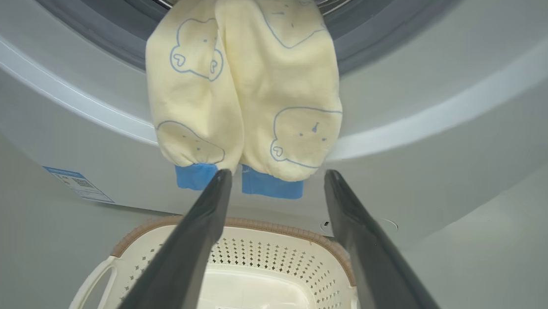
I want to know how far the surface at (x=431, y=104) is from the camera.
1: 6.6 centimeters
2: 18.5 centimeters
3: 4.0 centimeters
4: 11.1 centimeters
2
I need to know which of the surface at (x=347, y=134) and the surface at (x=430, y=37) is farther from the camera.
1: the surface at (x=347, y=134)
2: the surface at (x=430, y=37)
1
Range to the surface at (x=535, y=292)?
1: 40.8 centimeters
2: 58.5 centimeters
1
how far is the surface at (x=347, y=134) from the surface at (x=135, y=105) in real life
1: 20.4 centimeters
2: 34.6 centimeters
1
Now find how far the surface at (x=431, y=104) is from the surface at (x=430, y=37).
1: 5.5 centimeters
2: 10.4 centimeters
1
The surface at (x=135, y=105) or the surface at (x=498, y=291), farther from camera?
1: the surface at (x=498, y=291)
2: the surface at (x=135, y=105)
1
